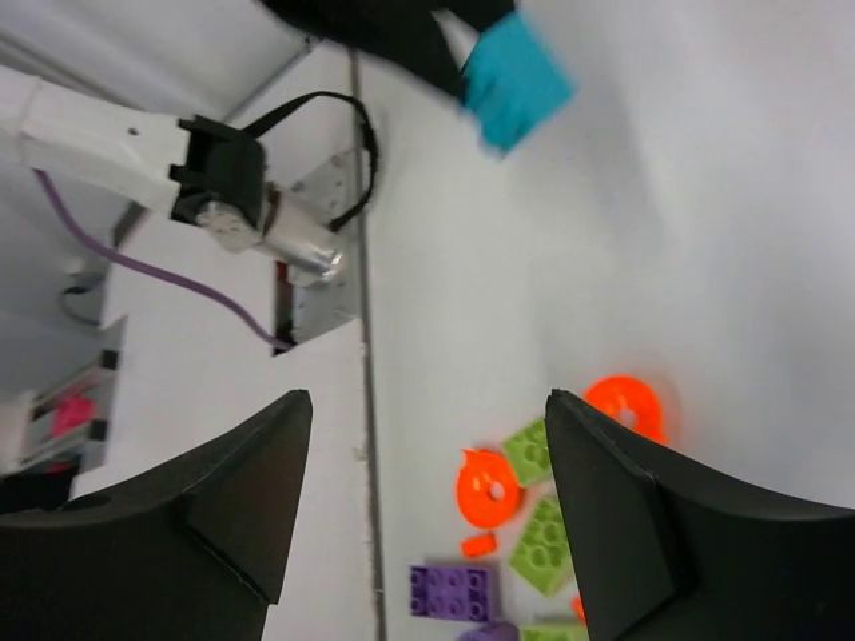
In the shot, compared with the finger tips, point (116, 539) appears lower.
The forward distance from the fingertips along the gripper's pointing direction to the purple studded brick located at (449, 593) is 0.3 in.
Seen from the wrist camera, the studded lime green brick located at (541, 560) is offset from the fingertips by 2.5 in right.
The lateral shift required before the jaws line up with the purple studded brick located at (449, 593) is 0.4 in right.
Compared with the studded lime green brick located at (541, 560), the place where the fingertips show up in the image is higher.
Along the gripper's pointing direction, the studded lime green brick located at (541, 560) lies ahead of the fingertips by 0.6 in.
